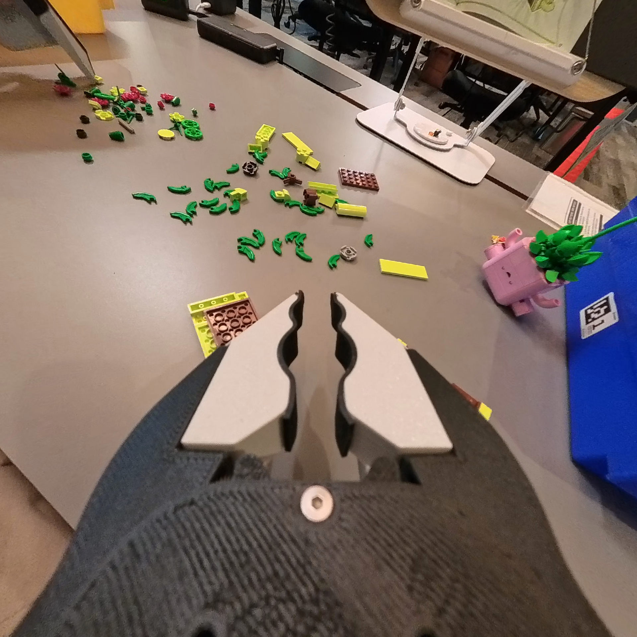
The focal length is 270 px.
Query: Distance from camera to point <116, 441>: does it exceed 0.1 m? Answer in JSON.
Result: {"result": true}
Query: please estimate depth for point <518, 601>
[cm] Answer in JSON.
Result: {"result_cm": 3.9}
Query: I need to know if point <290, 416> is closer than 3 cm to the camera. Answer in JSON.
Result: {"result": false}
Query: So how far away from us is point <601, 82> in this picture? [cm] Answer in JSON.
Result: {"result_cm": 29.9}
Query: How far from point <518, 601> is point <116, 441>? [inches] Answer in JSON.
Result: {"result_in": 6.5}
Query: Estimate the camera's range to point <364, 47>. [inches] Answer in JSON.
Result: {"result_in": 71.4}
